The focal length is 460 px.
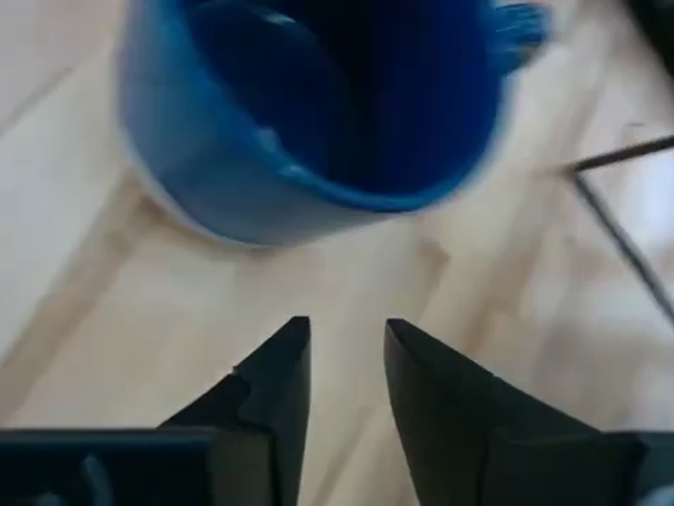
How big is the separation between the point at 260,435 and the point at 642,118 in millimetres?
412

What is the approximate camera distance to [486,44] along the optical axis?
5.31 inches

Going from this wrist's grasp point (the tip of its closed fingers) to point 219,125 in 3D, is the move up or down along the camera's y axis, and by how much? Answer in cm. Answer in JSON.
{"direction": "up", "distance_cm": 4.7}

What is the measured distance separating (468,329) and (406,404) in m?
0.163

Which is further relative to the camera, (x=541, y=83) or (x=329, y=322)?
(x=541, y=83)

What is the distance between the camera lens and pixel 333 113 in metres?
0.197

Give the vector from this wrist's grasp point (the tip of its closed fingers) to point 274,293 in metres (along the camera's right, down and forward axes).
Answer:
(-0.029, -0.004, 0.076)

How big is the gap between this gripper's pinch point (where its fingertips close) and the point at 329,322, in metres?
0.089

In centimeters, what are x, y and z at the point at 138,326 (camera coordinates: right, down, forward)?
(-7.1, 2.6, 15.6)

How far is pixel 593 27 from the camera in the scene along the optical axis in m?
0.339

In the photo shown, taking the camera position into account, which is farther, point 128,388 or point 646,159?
point 646,159

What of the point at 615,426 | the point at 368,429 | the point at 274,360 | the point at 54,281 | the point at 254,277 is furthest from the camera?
the point at 615,426

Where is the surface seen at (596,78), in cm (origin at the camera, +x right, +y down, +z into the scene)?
(18.4, -12.4, 33.4)

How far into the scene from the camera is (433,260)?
23.4 cm

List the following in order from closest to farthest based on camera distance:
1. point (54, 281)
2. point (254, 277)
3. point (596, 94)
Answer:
1. point (54, 281)
2. point (254, 277)
3. point (596, 94)

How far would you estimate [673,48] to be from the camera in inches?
14.61

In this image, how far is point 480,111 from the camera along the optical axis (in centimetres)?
13.3

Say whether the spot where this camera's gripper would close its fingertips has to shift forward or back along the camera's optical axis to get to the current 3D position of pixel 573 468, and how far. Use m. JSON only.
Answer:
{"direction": "back", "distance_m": 0.065}

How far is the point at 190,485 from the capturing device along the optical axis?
3.5cm

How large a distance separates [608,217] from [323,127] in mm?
232

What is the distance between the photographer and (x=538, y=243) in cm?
28.0

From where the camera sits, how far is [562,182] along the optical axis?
0.299 meters

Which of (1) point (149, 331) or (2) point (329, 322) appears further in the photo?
(2) point (329, 322)

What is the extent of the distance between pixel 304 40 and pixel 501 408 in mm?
175

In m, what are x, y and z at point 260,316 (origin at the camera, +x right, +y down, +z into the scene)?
(-0.031, 0.026, 0.181)

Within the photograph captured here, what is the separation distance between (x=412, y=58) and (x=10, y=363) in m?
0.167

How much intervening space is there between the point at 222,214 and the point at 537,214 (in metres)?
0.215
